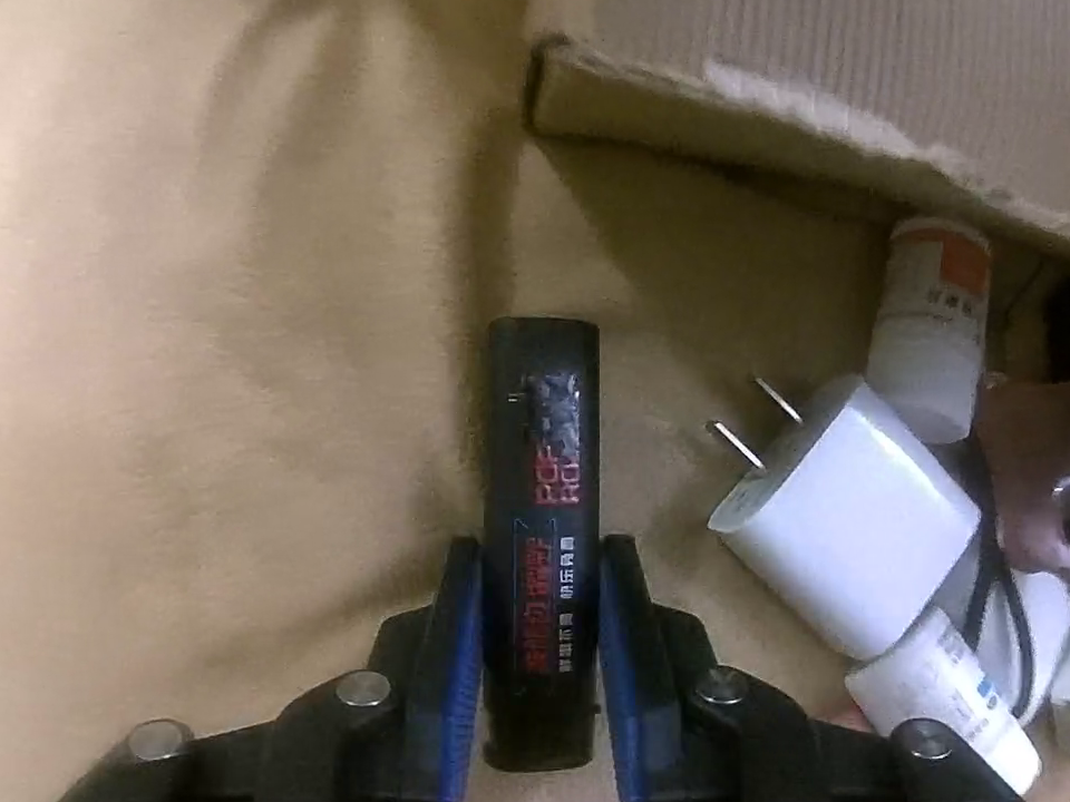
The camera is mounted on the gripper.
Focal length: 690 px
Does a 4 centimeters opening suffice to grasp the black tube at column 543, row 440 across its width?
Yep.
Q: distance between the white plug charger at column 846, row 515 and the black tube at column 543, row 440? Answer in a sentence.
The white plug charger at column 846, row 515 and the black tube at column 543, row 440 are 5.0 centimeters apart.
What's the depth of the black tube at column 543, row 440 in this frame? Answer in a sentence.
Seen from the camera, the black tube at column 543, row 440 lies at a depth of 10.4 centimeters.
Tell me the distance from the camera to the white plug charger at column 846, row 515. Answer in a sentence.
The range from the camera to the white plug charger at column 846, row 515 is 10.1 centimeters.
